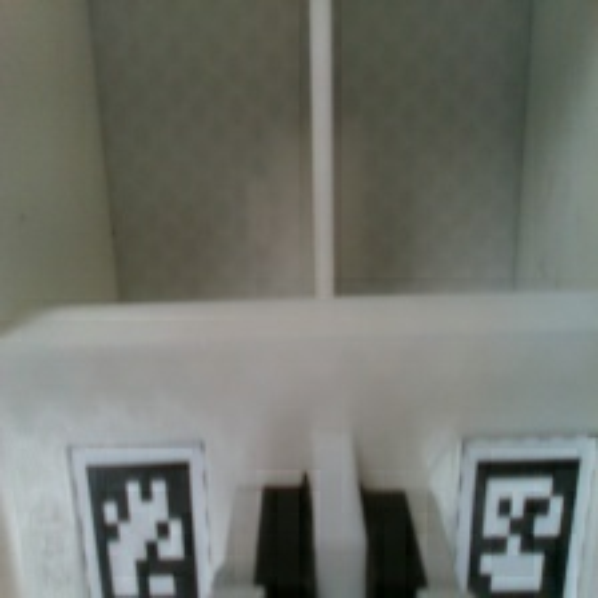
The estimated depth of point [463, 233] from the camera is 129 millimeters.
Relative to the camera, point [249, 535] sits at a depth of 68 millimeters.
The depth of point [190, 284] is 133 millimeters.
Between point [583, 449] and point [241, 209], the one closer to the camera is point [583, 449].
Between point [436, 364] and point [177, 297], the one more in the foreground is point [436, 364].
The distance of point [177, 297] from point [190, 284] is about 5 millimeters.
